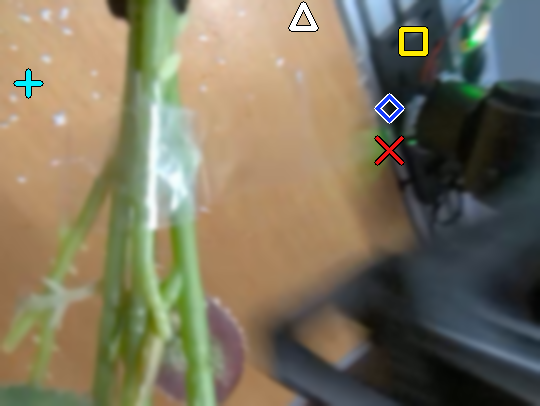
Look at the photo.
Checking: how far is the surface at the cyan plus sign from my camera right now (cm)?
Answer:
31.7 cm
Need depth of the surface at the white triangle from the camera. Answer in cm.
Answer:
42.7 cm
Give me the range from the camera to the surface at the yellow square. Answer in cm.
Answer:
48.6 cm
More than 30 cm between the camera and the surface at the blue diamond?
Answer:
Yes
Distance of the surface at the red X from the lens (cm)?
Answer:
53.9 cm
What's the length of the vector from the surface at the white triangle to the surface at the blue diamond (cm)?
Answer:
13.1 cm
